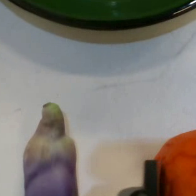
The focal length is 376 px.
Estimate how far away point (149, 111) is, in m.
0.249
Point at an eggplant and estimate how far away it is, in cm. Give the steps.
Position in the image: (49, 178)
Opposite edges: (24, 182), (76, 183)
Size in the image = √((76 − 24)² + (183 − 182)²) = 52 px
True size ≈ 3.0 cm
Distance from the camera = focal length × true size / size in the image = 376 × 3.0 / 52 = 21.7 cm
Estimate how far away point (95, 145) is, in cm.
25.1
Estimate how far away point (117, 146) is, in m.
0.250
